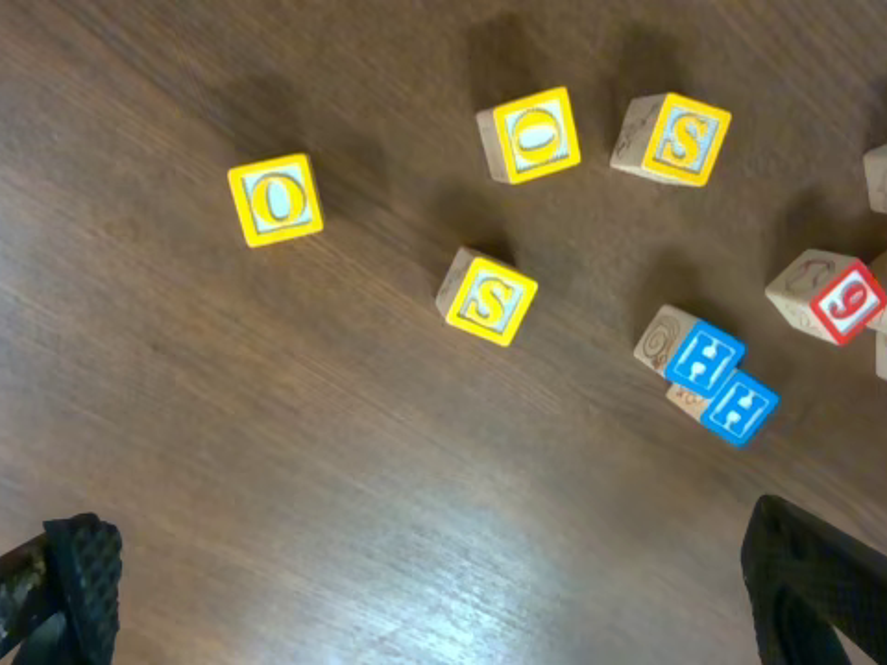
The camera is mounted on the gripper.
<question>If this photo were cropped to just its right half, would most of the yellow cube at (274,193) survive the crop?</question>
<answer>no</answer>
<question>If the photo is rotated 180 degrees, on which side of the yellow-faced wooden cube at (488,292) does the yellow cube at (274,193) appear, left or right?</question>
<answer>right</answer>
